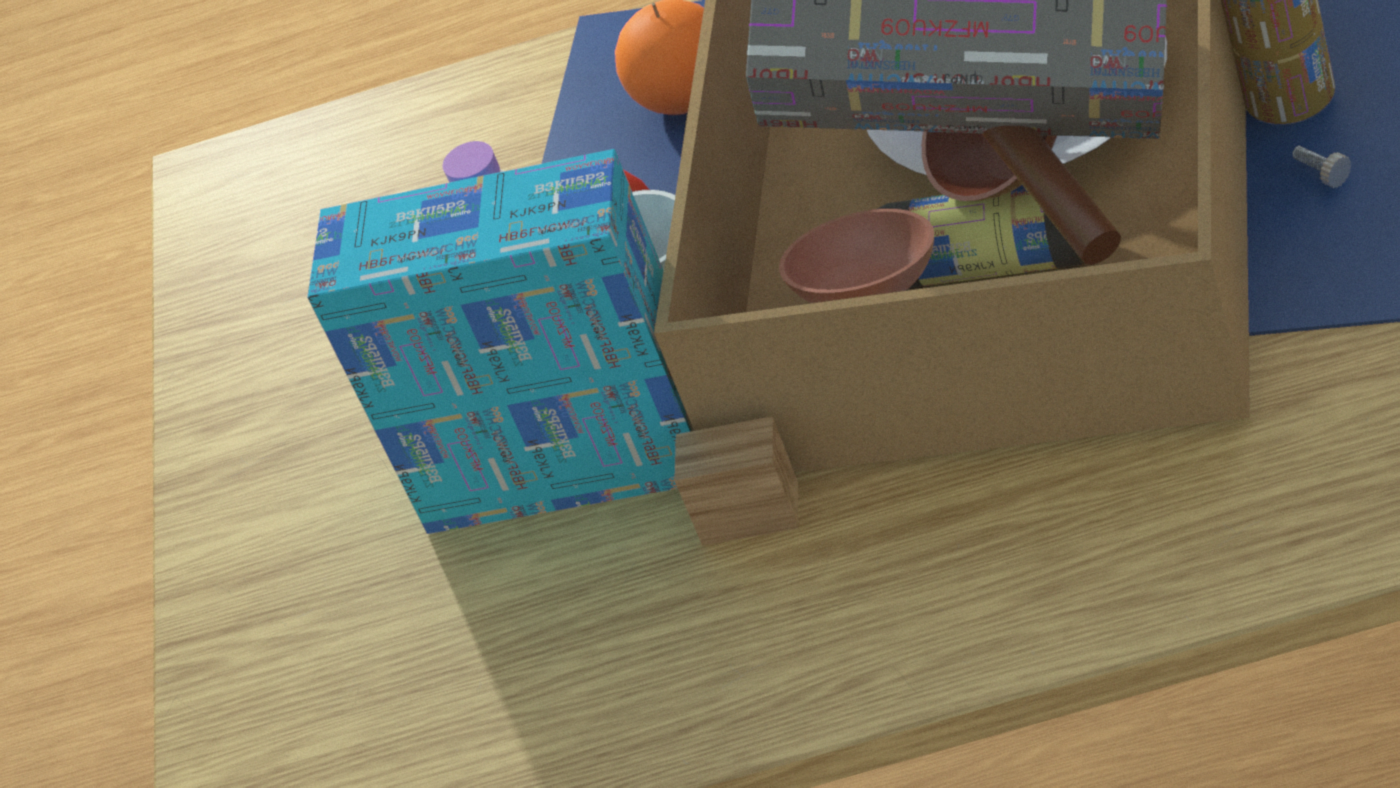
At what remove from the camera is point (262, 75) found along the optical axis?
3359 millimetres

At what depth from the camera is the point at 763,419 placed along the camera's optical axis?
185.1cm

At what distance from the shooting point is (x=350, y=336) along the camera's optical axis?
183.0 centimetres

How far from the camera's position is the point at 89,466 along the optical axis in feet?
9.916

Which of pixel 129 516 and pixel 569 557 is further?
pixel 129 516

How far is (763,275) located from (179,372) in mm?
378

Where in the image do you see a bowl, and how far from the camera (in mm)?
(858, 255), 1922 mm

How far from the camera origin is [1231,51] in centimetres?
195.8

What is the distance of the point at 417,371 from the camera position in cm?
184.8

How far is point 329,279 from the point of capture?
1.815m

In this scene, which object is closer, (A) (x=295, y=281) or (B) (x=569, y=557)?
(B) (x=569, y=557)

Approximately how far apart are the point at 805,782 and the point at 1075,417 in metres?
0.251

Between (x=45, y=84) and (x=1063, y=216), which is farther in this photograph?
(x=45, y=84)

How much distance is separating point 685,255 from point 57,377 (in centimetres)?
137.8

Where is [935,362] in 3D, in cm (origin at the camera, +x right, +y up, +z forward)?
(12.6, 1.7, 181.6)

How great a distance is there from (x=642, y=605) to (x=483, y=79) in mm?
502

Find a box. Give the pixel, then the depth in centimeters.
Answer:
(504, 339), 182.9 centimeters

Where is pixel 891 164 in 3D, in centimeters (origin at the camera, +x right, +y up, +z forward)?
(11.5, 13.8, 204.3)

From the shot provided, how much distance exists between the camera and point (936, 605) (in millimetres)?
1796
